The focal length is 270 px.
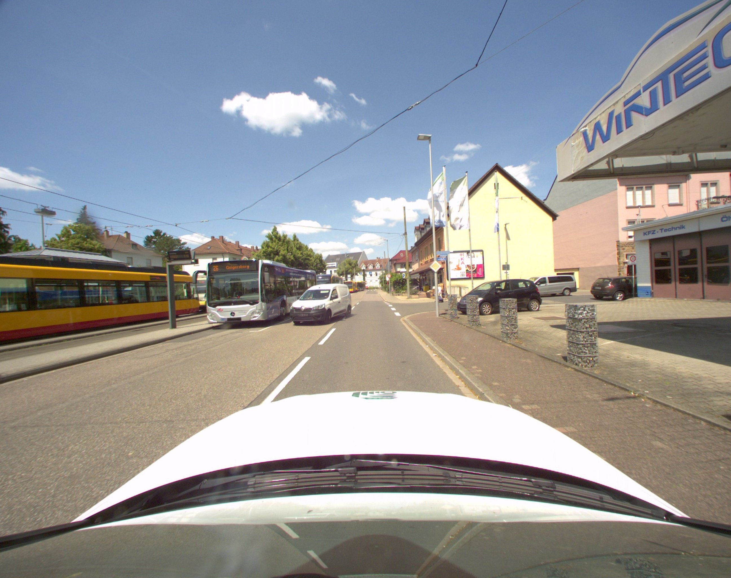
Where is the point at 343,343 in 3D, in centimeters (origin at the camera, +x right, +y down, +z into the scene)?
(-76, 154, 758)

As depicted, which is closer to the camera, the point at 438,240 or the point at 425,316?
the point at 425,316

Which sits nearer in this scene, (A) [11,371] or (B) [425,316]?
(A) [11,371]

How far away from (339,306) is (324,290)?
103cm

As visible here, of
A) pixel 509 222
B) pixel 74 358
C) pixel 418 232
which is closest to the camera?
pixel 74 358

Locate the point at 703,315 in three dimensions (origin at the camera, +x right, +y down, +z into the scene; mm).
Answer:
(10823, 907, 8898)

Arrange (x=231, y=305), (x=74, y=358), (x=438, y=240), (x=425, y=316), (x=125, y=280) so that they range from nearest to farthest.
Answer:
1. (x=74, y=358)
2. (x=231, y=305)
3. (x=425, y=316)
4. (x=125, y=280)
5. (x=438, y=240)

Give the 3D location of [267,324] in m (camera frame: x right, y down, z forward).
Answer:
(-4.71, 1.70, 12.53)

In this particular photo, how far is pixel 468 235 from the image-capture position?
27559 mm

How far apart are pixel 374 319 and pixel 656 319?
9.74 metres

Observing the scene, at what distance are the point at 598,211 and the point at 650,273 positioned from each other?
19.5 meters

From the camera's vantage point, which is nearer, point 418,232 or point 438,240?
point 438,240

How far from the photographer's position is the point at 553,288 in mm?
23972

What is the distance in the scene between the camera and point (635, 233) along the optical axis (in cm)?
1541

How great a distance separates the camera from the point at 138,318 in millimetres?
15357

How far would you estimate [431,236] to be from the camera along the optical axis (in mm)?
32683

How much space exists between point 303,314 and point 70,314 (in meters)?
10.1

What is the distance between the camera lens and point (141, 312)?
15.6 metres

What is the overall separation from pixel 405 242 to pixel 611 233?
70.4ft

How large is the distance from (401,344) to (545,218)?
27.6 metres

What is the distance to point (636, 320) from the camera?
8.35 metres

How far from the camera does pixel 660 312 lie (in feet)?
33.5

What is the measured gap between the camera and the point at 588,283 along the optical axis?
1263 inches
